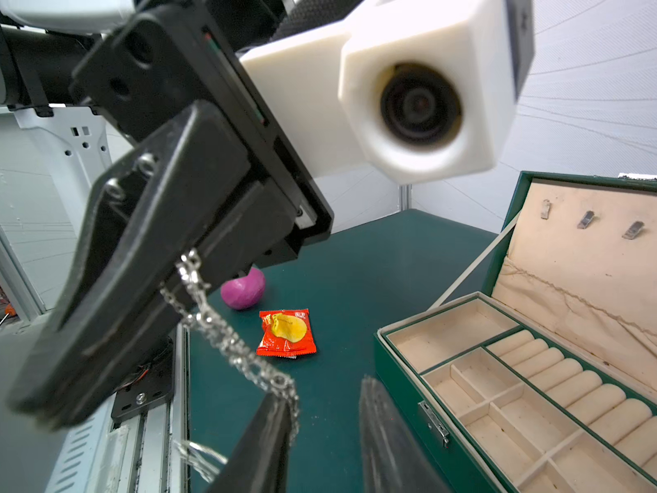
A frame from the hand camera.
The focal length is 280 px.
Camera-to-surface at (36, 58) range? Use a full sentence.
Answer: From the viewpoint of this photo, the surface at (36, 58) is 0.237 m away.
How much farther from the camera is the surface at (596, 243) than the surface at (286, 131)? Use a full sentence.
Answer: Taking the surface at (286, 131) as the reference, the surface at (596, 243) is farther away by 0.209 m.
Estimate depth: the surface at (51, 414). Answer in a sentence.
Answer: The distance between the camera and the surface at (51, 414) comes out to 0.062 m.
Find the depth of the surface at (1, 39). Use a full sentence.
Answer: From the viewpoint of this photo, the surface at (1, 39) is 0.221 m away.
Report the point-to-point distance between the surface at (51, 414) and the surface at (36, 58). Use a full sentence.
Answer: From the surface at (51, 414) to the surface at (36, 58) it is 0.333 m.
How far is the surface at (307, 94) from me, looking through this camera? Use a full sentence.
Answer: From the lens, the surface at (307, 94) is about 0.091 m away.
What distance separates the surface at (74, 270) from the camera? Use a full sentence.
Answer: The range from the camera to the surface at (74, 270) is 0.079 m.
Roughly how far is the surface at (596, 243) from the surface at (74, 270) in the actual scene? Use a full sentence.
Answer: The direct distance between the surface at (596, 243) and the surface at (74, 270) works out to 0.428 m.
